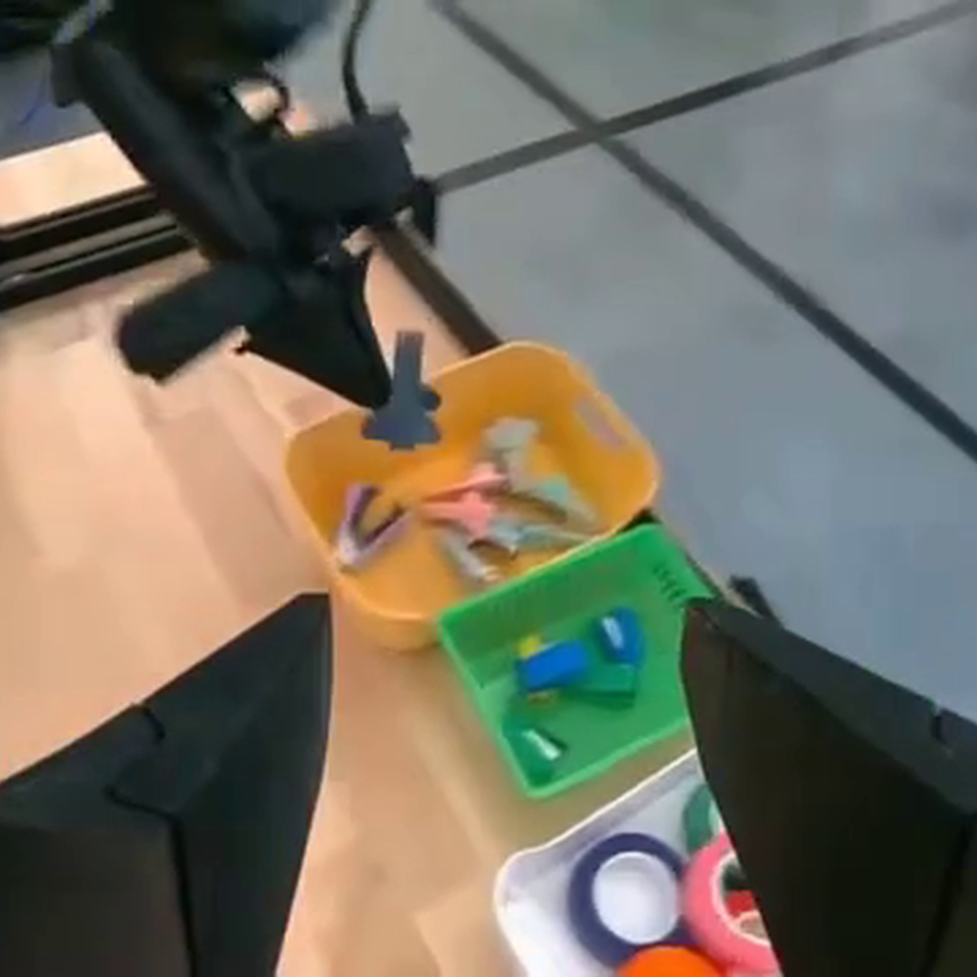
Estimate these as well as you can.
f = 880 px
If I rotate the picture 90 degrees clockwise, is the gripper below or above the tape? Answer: above
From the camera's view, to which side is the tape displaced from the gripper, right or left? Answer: right
